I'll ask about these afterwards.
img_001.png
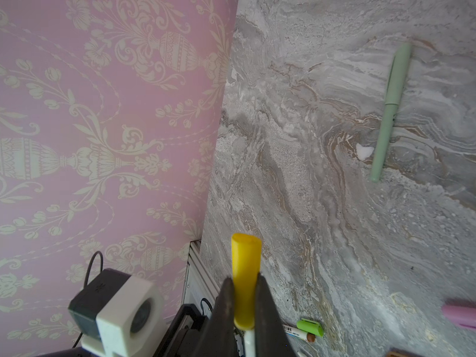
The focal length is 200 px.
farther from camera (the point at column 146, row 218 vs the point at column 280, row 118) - the point at column 146, row 218
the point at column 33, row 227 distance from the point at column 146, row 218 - 0.227 m
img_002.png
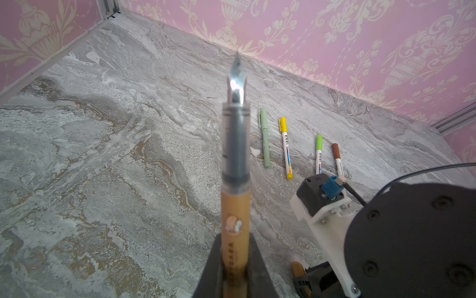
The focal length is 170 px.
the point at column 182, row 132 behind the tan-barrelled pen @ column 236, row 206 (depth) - 0.231 m
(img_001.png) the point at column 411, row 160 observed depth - 0.204 m
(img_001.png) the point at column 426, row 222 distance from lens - 0.195 m
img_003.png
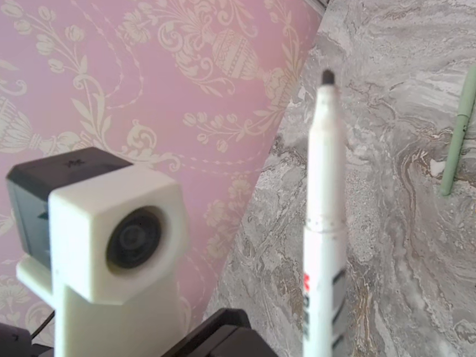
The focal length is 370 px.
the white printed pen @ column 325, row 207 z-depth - 0.078 m
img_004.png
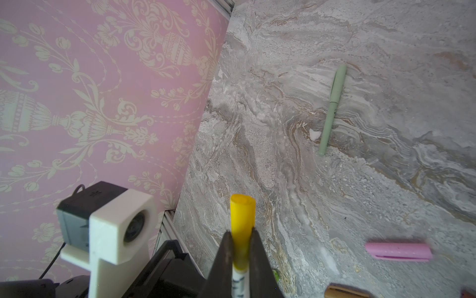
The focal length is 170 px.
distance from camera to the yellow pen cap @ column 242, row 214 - 0.082 m
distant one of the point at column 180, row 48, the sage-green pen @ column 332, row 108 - the point at column 180, row 48
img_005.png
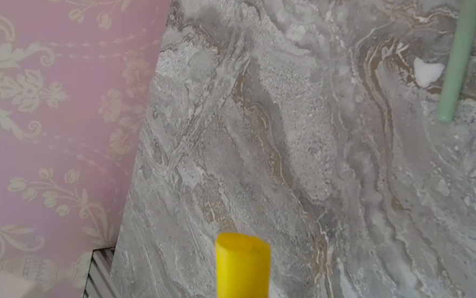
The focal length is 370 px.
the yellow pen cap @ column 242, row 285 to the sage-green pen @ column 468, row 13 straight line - 0.233 m
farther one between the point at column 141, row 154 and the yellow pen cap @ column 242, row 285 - the point at column 141, row 154
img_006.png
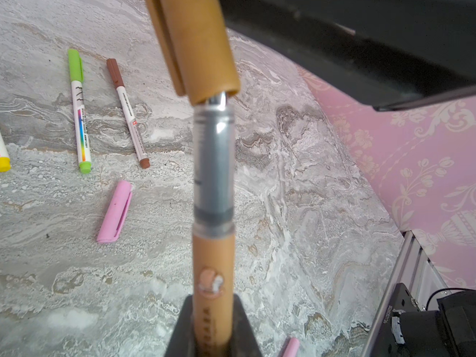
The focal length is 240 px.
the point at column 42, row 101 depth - 0.220 m
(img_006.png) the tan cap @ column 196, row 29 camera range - 0.052 m
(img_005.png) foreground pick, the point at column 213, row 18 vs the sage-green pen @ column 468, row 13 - the sage-green pen @ column 468, row 13
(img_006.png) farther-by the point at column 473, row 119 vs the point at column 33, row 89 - 0.337 m
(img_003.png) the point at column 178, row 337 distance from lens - 0.164 m
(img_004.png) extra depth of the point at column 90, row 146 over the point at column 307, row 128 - 0.148 m
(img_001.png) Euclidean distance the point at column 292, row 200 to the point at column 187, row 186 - 0.384 m
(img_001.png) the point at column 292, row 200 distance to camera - 0.332 m
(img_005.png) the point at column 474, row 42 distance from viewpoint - 0.236 m
